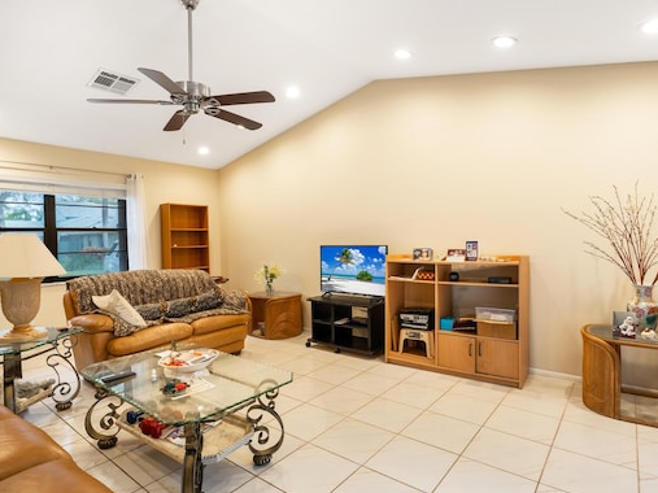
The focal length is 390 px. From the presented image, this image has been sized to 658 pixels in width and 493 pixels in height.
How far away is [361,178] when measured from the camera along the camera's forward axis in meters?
4.57

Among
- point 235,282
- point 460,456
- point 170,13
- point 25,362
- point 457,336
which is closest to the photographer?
point 460,456

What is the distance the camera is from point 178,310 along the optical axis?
415 cm

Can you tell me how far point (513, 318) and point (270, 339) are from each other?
2866mm

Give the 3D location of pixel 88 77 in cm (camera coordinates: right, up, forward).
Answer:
(-210, 149, 352)

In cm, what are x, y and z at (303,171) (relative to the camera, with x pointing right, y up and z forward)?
(-33, 97, 512)

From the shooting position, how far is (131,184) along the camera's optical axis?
5.33 m

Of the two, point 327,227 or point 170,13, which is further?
point 327,227

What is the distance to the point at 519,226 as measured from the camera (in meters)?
3.53

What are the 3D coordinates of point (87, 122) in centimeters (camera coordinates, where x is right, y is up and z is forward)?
(-259, 134, 433)

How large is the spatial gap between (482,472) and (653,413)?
5.25 ft

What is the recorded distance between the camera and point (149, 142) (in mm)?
5013

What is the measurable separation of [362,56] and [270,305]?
2951mm

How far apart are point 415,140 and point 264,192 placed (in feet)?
7.89

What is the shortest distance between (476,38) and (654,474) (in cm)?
298

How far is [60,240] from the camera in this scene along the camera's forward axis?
5.04 m

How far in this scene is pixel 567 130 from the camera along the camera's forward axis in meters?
3.28

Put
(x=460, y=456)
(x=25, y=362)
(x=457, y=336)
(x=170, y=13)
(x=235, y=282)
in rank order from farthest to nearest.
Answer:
(x=235, y=282)
(x=25, y=362)
(x=457, y=336)
(x=170, y=13)
(x=460, y=456)

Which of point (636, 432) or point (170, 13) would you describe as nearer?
point (636, 432)

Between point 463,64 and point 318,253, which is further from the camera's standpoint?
point 318,253

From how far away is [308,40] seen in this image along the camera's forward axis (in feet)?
11.0

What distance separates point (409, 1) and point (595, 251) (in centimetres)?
247

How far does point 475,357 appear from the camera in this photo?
3.44 metres
